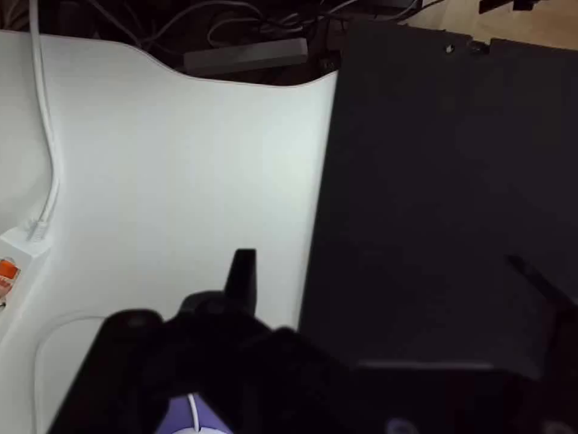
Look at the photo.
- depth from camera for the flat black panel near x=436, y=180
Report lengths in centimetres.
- 53.7 cm.
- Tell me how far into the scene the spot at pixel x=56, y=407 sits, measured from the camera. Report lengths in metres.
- 0.639 m.
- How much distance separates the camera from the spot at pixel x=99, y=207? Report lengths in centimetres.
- 54.8 cm.
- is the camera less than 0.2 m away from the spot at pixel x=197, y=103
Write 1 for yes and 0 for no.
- 0
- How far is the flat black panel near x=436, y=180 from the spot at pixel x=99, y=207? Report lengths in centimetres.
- 41.6 cm.
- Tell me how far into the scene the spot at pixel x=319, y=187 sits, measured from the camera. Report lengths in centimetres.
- 54.0 cm.
